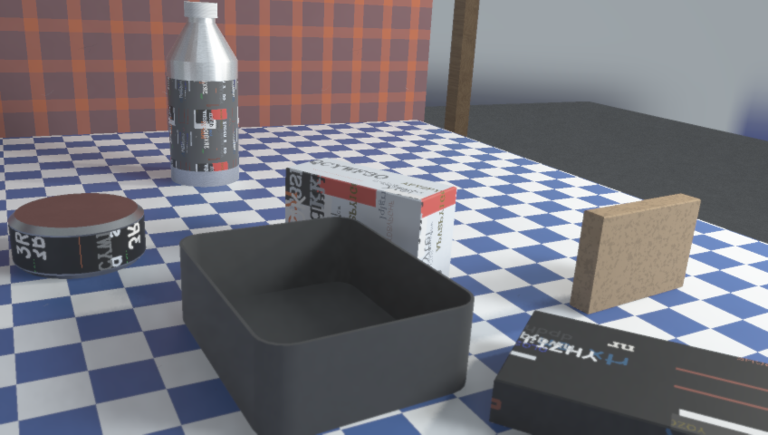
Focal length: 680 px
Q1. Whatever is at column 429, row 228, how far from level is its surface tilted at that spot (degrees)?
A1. 90

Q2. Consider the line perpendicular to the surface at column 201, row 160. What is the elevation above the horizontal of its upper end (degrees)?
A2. 0

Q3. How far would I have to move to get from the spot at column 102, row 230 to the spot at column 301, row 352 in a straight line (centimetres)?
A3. 21.7

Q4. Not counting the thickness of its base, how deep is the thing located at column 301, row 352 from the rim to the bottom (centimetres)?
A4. 4.5

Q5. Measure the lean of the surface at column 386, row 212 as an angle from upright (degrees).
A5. 0

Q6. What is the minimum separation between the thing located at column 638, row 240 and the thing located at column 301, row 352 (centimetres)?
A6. 11.4

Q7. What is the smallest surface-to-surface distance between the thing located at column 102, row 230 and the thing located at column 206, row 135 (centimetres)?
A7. 14.6

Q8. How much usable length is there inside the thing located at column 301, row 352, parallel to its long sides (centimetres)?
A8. 14.2

